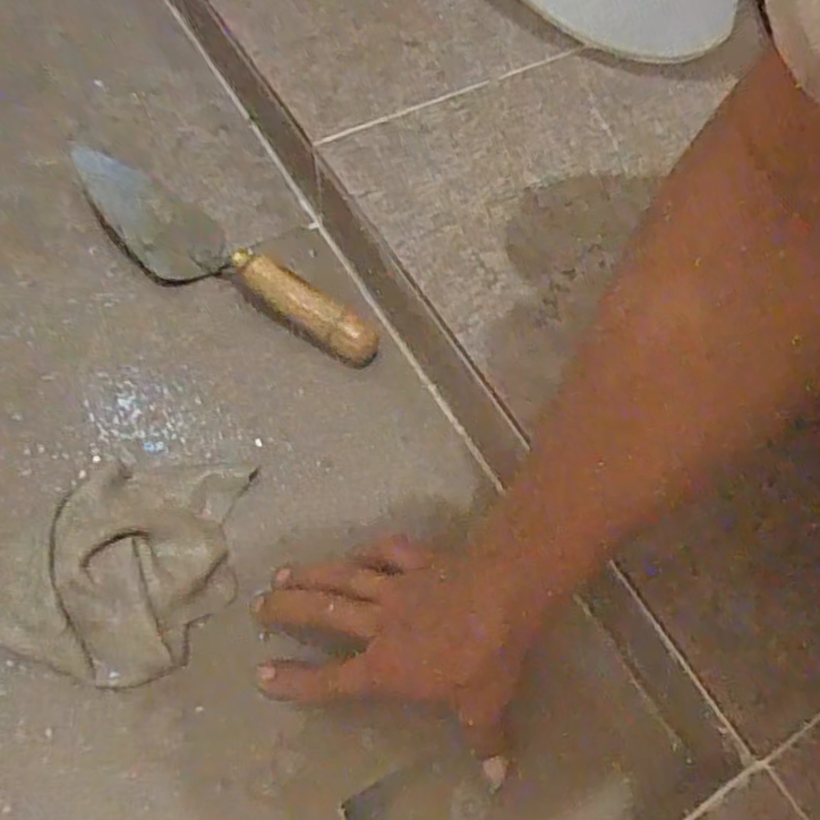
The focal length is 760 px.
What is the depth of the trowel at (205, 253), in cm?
59.8
